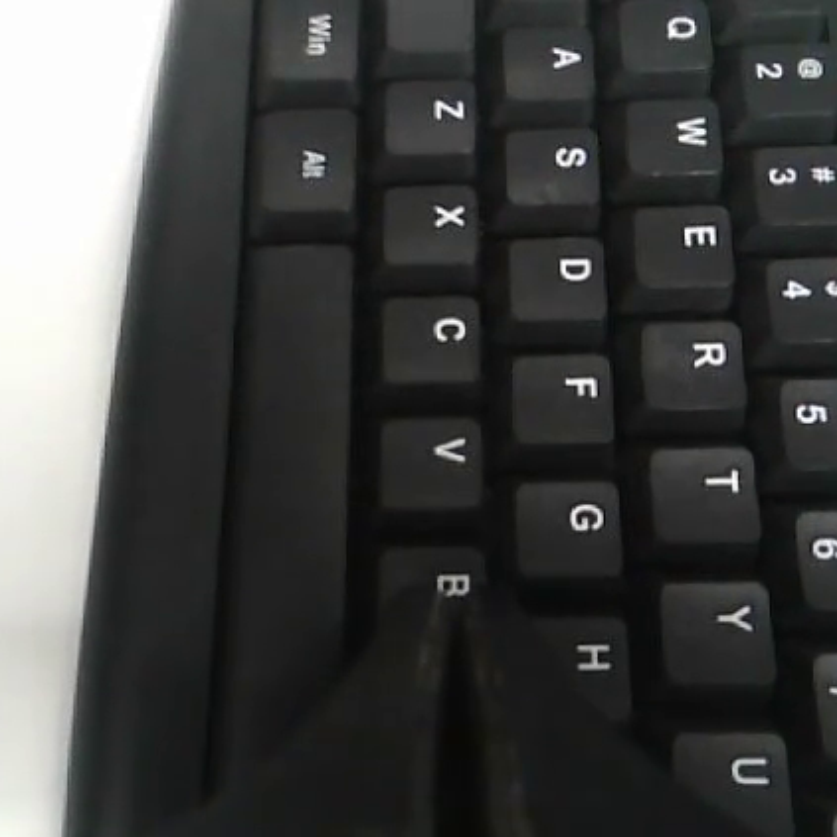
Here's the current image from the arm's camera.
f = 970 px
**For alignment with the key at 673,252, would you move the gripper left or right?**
right

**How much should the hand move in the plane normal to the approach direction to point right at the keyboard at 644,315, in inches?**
right: 1.1 in; up: 1.5 in

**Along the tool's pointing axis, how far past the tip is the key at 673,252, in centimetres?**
4.5 cm

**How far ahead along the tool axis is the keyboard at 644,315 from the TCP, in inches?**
1.6 in

